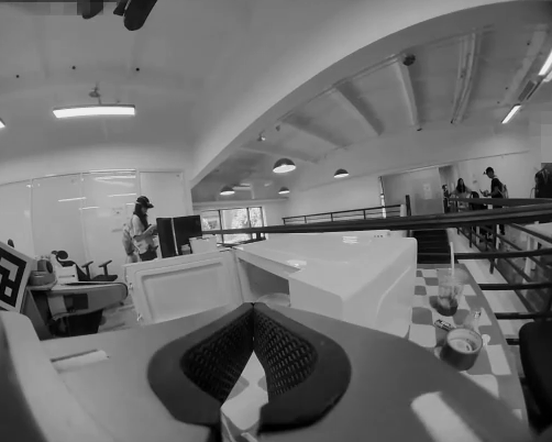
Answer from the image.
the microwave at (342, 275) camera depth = 22 cm.
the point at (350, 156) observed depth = 557 cm.
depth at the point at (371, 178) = 517 cm.
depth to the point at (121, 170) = 236 cm.
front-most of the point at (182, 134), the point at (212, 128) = The point at (212, 128).
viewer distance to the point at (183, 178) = 326 cm.
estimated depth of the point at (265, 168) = 603 cm.
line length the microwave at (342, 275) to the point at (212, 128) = 291 cm.
